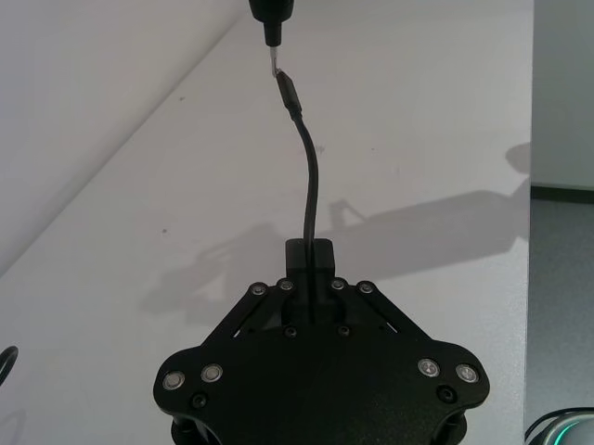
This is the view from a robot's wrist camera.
Prompt: Please give distance of the spot at pixel x=102, y=32 from the spot at pixel x=356, y=76. Give it in millimetres.
Response: 351 mm.

Prompt: How far is the spot at pixel x=212, y=237 from where the picture was taken? Give it in millimetres.
Response: 363 mm.

Prompt: By how much does the camera's distance to the spot at pixel x=102, y=32 exceed its distance to the spot at pixel x=136, y=330? Give it in millimetres.
Response: 179 mm.

Prompt: camera to the spot at pixel x=541, y=312 distance pls
Give it in millimetres.
Response: 1081 mm.

Prompt: From the camera, how far is the spot at pixel x=499, y=243? Give it in millimetres.
Response: 280 mm.

Prompt: Estimate the camera's range to the spot at pixel x=201, y=168. Give it in millimetres.
Response: 446 mm.

Prompt: the camera and the spot at pixel x=356, y=76 more than 730 mm apart?
Response: Nope.

